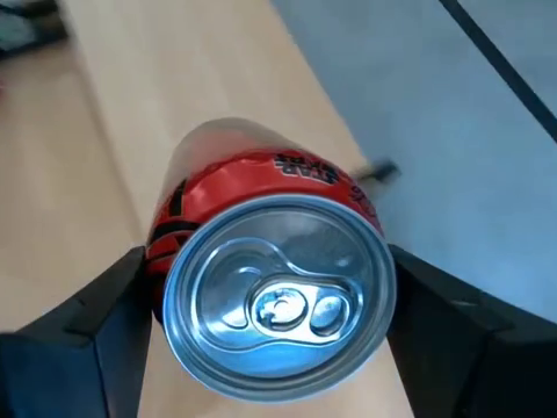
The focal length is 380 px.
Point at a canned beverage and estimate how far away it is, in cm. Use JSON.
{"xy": [269, 266], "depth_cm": 8.7}
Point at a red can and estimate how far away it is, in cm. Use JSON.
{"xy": [236, 163], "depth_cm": 9.1}
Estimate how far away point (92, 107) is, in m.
0.518
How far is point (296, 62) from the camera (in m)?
0.359
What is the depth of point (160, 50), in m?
0.363
